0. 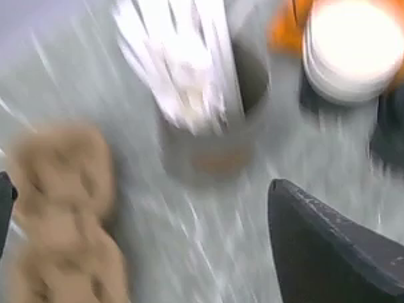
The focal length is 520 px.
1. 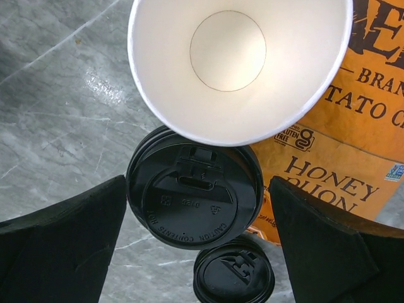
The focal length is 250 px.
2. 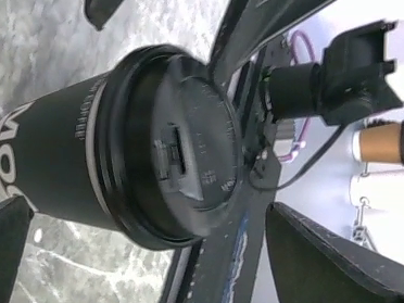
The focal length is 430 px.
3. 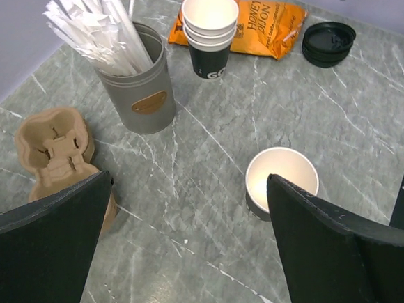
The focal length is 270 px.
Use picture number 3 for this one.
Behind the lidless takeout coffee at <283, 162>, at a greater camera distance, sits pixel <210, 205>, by 6.9 centimetres.
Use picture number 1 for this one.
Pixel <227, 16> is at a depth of 19.4 centimetres.
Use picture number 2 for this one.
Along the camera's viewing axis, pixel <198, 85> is 18.7 centimetres out.
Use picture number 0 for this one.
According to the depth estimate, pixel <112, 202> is 51.8 centimetres from the camera.
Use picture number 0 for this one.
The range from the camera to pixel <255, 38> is 65.5 centimetres.
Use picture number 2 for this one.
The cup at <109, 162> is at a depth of 15.5 centimetres.
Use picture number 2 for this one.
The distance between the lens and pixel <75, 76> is 27.9 centimetres.
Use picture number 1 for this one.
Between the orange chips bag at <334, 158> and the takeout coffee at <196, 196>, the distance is 14.0 centimetres.
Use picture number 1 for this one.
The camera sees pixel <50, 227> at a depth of 7.7 centimetres.
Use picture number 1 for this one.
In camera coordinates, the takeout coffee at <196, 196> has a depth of 15.4 centimetres.
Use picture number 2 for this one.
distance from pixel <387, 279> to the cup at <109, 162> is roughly 10.2 centimetres
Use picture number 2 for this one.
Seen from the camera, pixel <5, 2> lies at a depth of 23.6 centimetres.
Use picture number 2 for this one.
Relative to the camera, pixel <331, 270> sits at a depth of 9.4 centimetres.
